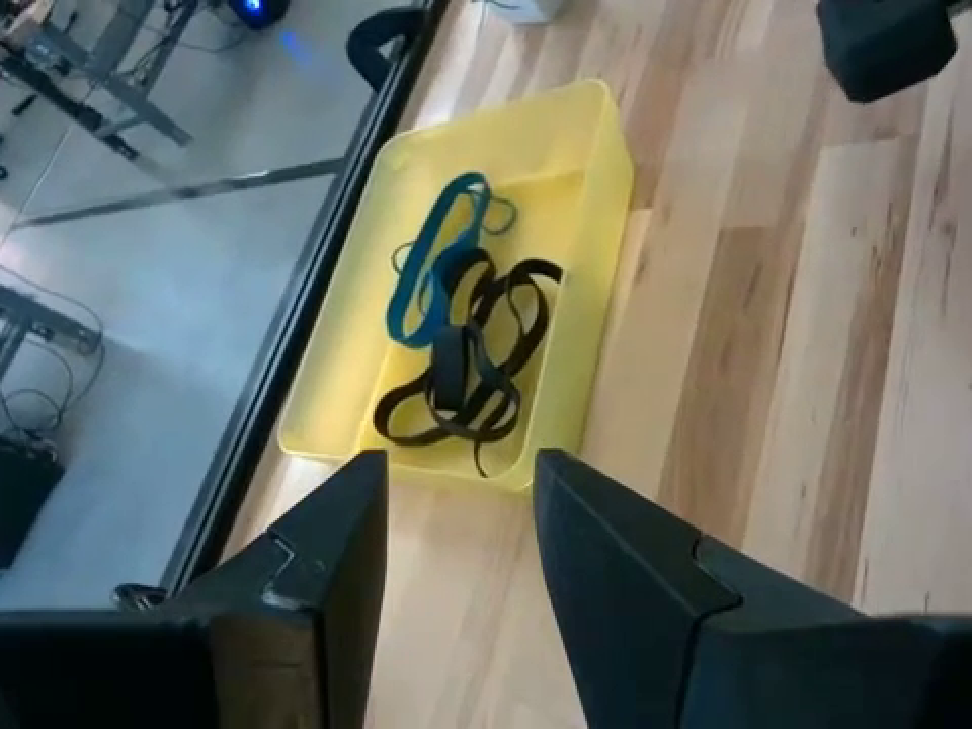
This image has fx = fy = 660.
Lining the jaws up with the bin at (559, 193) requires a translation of 9.2 centimetres right and 1.5 centimetres up.
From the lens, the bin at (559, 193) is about 46.3 centimetres away.
